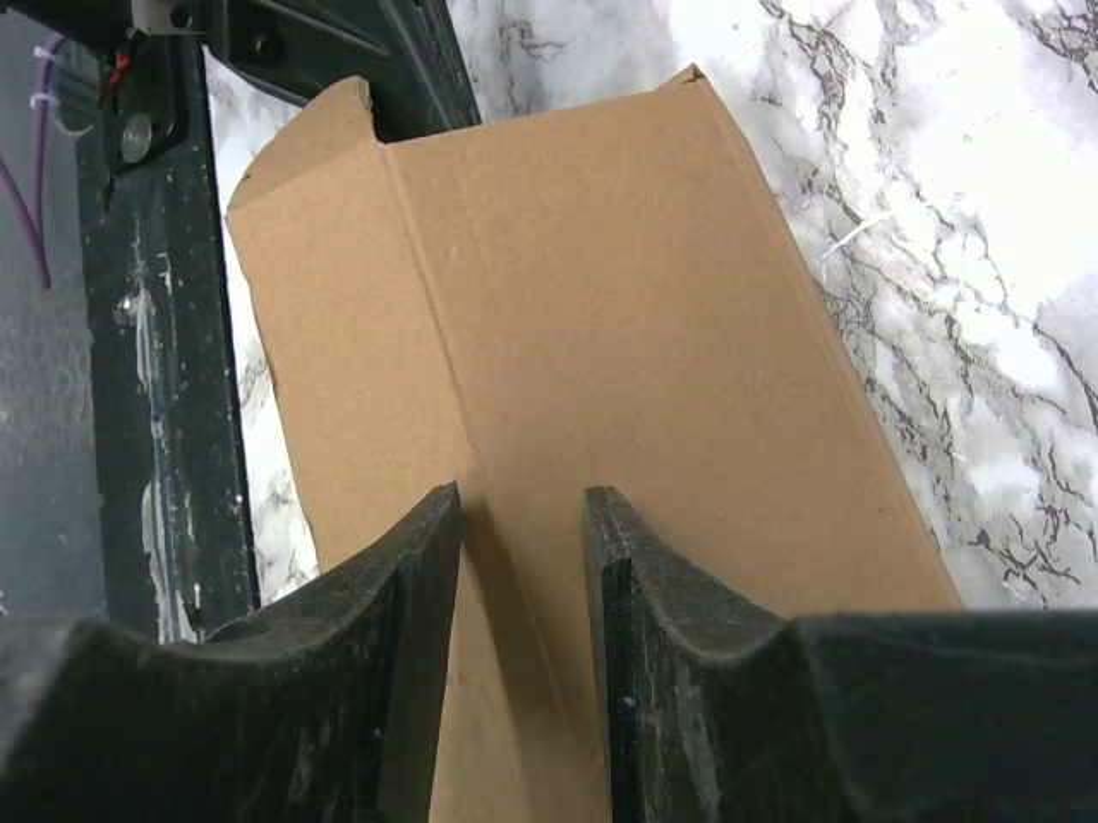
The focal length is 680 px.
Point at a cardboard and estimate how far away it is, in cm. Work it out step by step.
Position in the image: (536, 309)
Edges: (310, 525), (817, 291)
Size in pixels = sqrt((817 - 310)^2 + (525 - 291)^2) = 558 px
Physical size ≈ 14.1 cm
Depth = focal length * physical size / size in pixels = 680 * 14.1 / 558 = 17.2 cm
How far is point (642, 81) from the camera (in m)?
0.26
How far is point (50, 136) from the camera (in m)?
0.47
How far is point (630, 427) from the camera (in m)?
0.16
